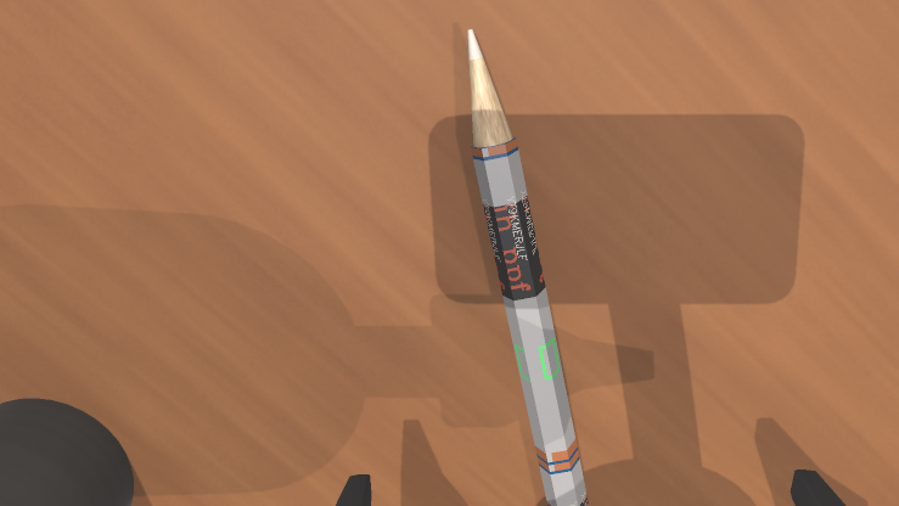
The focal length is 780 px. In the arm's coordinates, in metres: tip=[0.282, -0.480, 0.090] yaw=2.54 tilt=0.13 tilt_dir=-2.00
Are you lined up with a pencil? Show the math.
Pencil: at (523, 288)
Spot straight below the gripper: (565, 384)
Error right in the image ≈ -0.010 m
Error up in the image ≈ 0.027 m
Image right, in the arm's axes = (cos(yaw), sin(yaw)) = (cos(2.54), sin(2.54)) = (-0.824, 0.566)
Image up, in the arm's axes = (-sin(yaw), cos(yaw)) = (-0.566, -0.824)
Move = error right · image right + error up · image up = -0.010 · (-0.824, 0.566) + 0.027 · (-0.566, -0.824) = (-0.007, -0.028) m
Target = tip + move = (0.282, -0.480) + (-0.007, -0.028) = (0.275, -0.508) m
Distance to move = √((-0.007)² + (-0.028)²) = 0.029 m
Lined up (within 0.02 m)? 0.029 ≥ 0.02, so no
